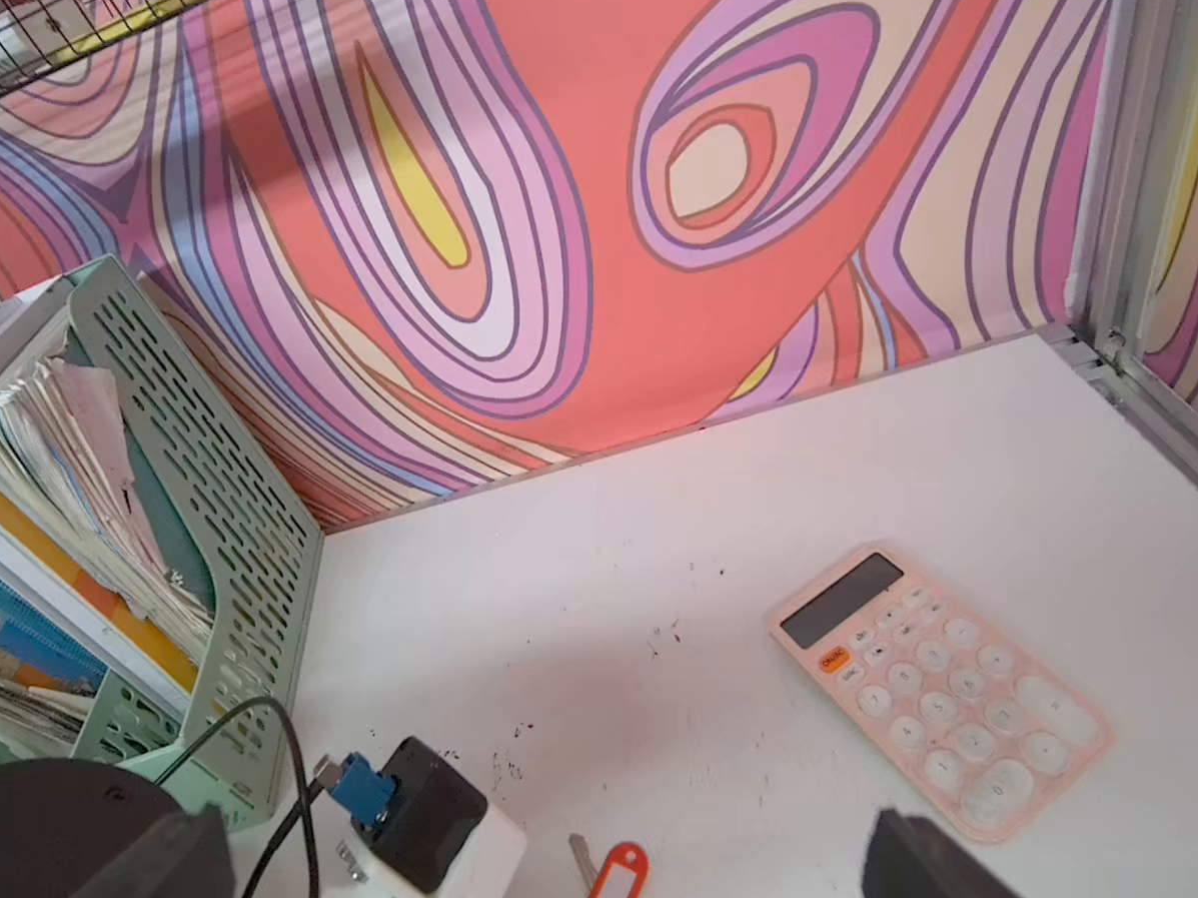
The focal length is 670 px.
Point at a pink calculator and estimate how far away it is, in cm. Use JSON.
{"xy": [987, 731], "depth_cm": 32.3}
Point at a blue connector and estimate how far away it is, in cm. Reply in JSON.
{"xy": [366, 789], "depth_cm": 22.3}
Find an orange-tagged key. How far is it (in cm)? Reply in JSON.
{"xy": [621, 881], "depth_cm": 34.0}
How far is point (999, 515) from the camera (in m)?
0.415
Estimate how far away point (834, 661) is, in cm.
36.9
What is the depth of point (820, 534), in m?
0.452
